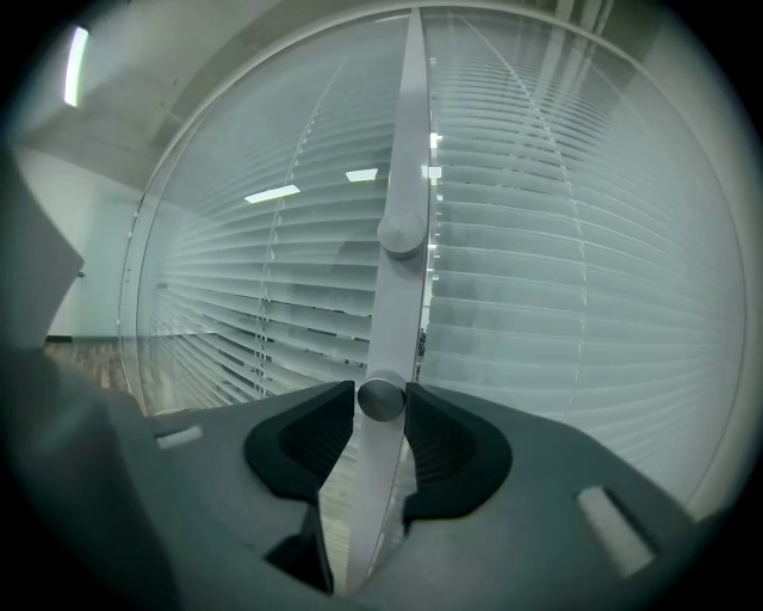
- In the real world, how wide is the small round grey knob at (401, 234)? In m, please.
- Somewhere near 0.029 m.
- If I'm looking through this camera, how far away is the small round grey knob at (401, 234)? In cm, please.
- 10.5 cm from the camera.
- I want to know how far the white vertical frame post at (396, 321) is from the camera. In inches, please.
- It's roughly 4.5 in from the lens.
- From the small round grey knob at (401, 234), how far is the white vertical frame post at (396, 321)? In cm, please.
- Close to 5.4 cm.
